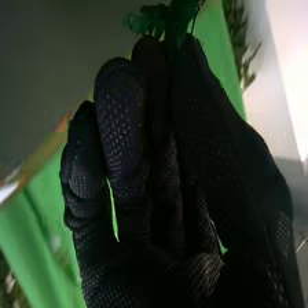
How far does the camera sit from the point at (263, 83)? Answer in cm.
Roughly 243.4 cm.
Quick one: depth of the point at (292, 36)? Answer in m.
Roughly 2.187 m.
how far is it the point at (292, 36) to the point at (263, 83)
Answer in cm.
Roughly 46.0 cm.
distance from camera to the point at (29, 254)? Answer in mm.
Roughly 1173 mm.
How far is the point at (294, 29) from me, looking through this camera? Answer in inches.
Roughly 85.2 in.
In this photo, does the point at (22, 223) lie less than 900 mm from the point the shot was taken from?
Nope.
